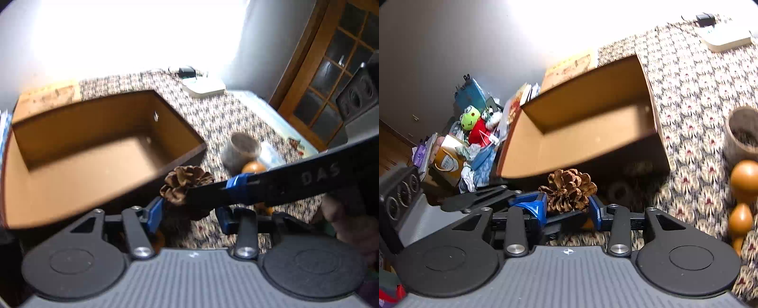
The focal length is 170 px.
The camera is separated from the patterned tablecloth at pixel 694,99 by 27.1 cm.
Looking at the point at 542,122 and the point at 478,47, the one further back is the point at 478,47.
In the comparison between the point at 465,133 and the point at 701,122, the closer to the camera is the point at 701,122.
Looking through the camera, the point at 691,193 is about 21.1 cm away.
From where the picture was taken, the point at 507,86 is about 82.5 cm away.
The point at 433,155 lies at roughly 71.0 cm from the camera.
